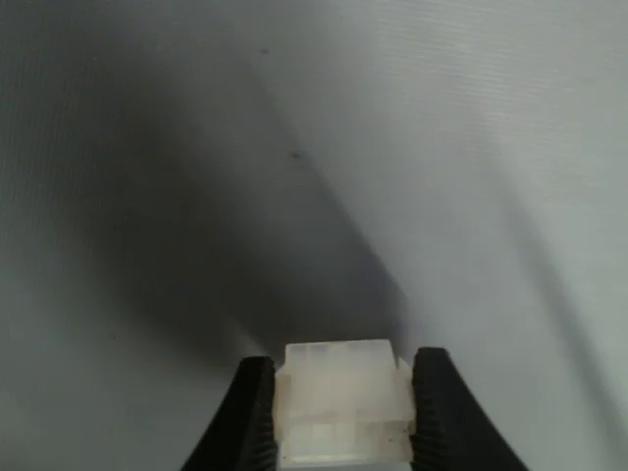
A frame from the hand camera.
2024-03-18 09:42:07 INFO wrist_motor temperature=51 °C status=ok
(1) Find the distance between pixel column 484, row 314 and the camera.
Solution: 13.5 cm
(2) the point @ column 343, row 401 further than 20 cm from cam
Return a boolean.
Solution: false
(3) i need the depth for pixel column 447, row 290
Solution: 13.3 cm
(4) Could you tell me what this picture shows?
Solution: A pale, blocky object sits between two dark gripper fingers above a plain grey surface with soft shadows across it.
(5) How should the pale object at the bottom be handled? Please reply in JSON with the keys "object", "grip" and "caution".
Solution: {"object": "pale blocky object", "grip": "hold it by its opposite sides with light, even pressure", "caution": "move slowly and avoid squeezing hard, since its material isn't clear"}
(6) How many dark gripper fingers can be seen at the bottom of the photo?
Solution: There are two dark gripper fingers.
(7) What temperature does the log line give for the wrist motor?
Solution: The log gives a wrist motor temperature of 51 °C.
